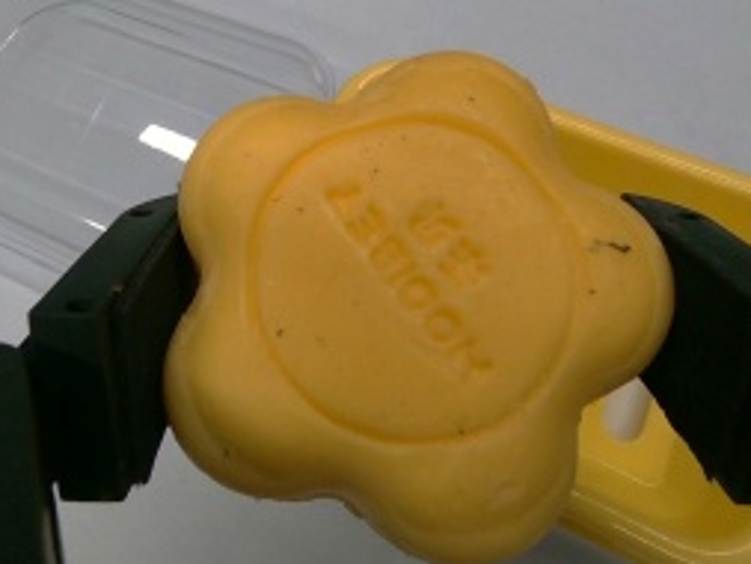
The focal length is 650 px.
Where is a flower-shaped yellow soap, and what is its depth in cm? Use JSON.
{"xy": [431, 304], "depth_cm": 6.7}
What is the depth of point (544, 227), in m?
0.069
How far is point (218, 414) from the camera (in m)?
0.067
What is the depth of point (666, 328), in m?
0.078
